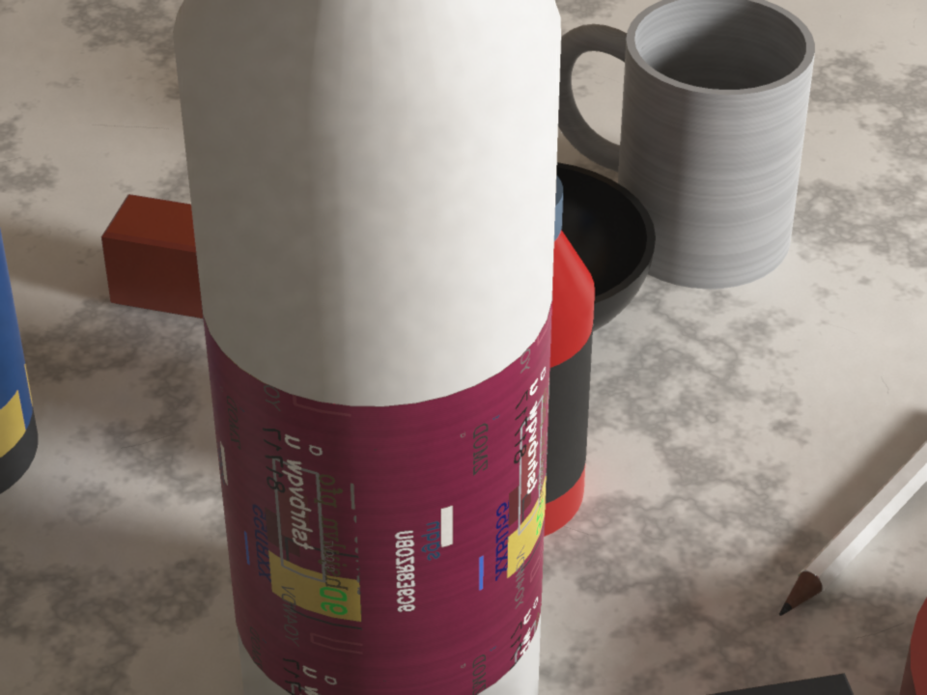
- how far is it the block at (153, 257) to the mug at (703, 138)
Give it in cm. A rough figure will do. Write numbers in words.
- twenty centimetres
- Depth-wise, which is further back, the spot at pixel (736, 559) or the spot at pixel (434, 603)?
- the spot at pixel (736, 559)
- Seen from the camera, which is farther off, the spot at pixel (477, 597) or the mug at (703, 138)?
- the mug at (703, 138)
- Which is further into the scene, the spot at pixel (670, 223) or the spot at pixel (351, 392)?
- the spot at pixel (670, 223)
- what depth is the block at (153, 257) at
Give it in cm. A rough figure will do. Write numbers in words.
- seventy-four centimetres
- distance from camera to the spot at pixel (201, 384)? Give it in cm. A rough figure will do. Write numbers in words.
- seventy-three centimetres
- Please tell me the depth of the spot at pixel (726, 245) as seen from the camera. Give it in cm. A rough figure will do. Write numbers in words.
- seventy-six centimetres
